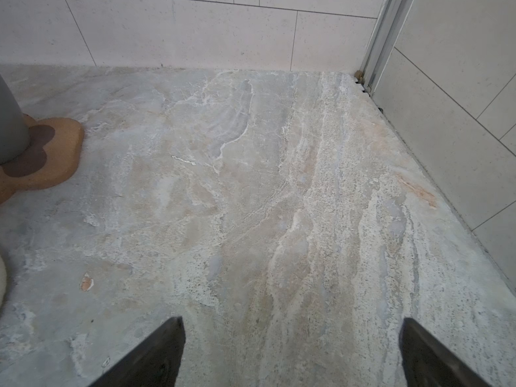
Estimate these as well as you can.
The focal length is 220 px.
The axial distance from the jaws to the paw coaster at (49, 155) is 147 mm.
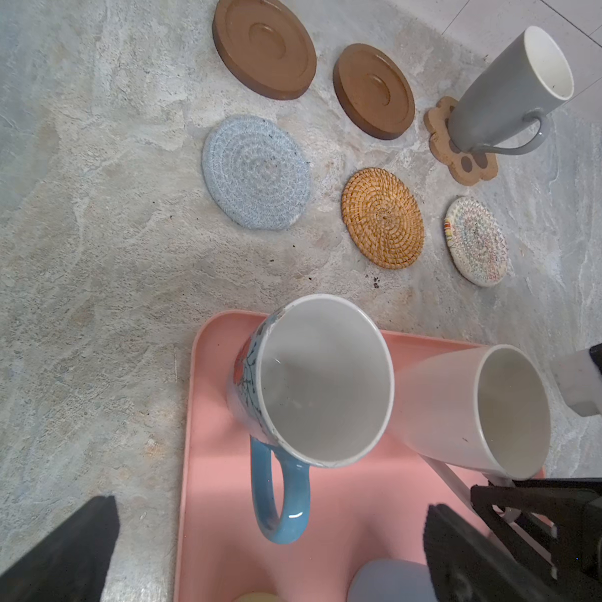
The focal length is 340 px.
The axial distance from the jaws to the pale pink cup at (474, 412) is 100 mm.
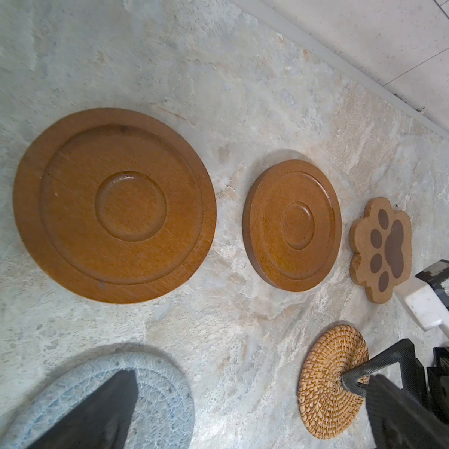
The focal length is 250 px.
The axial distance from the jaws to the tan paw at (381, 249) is 201 mm.
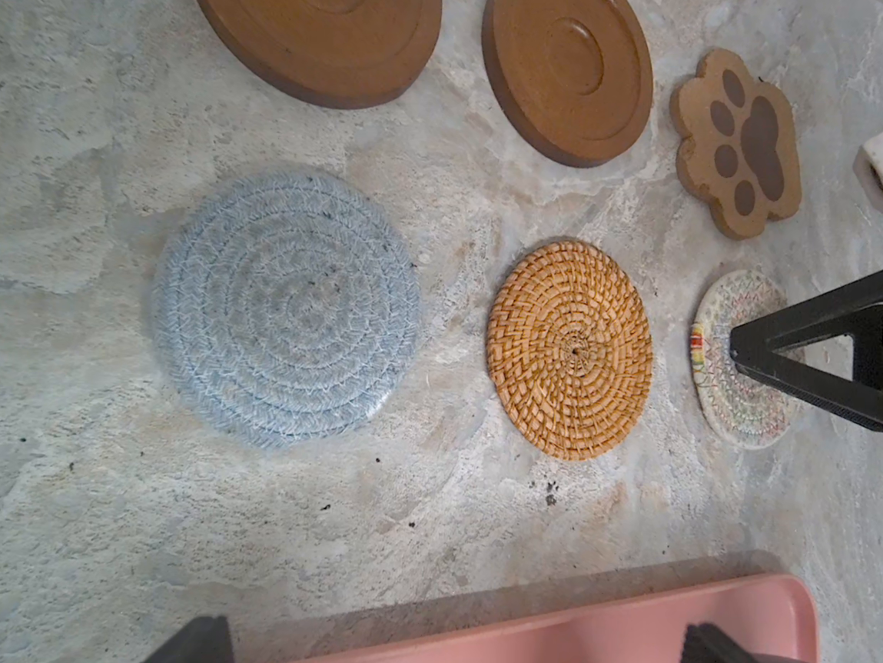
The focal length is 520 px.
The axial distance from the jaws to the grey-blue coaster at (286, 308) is 133 mm.
